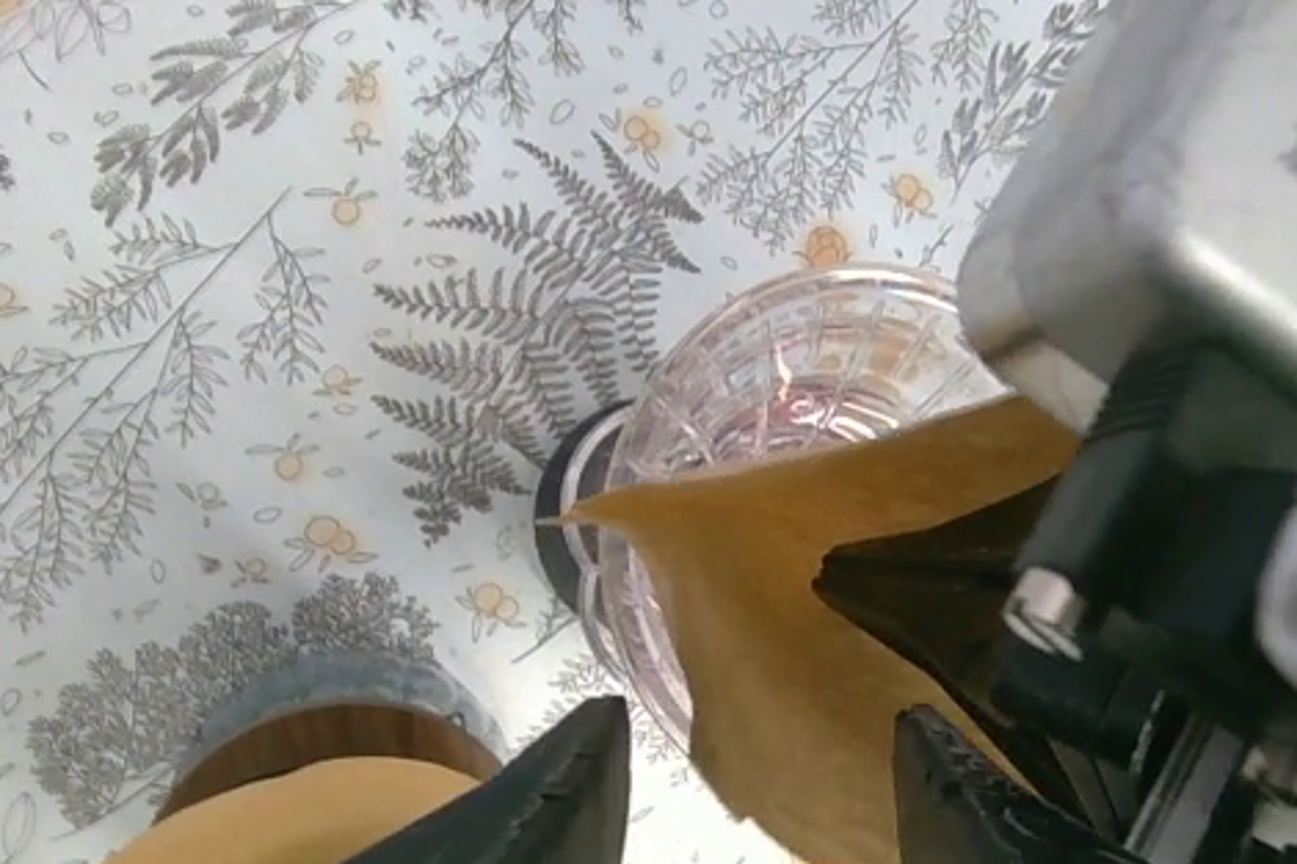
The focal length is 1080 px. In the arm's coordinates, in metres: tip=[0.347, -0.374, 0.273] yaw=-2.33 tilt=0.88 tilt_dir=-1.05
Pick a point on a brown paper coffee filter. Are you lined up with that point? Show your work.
Brown paper coffee filter: pixel (255, 840)
Going straight down, the gripper lands at: (531, 611)
Gap right in the picture ≈ -0.072 m
Gap up in the picture ≈ -0.031 m
Picture right, in the arm's axes = (cos(yaw), sin(yaw)) = (cos(-2.33), sin(-2.33)) = (-0.688, -0.725)
Picture up, in the arm's axes = (-sin(yaw), cos(yaw)) = (0.725, -0.688)
Move = gap right · picture right + gap up · picture up = -0.072 · (-0.688, -0.725) + (-0.031) · (0.725, -0.688) = (0.027, 0.074) m
Goal = tip + move = (0.347, -0.374) + (0.027, 0.074) = (0.374, -0.300) m
Length of the move = √(0.027² + 0.074²) = 0.079 m
Lined up (within 0.02 m)? 0.079 ≥ 0.02, so no
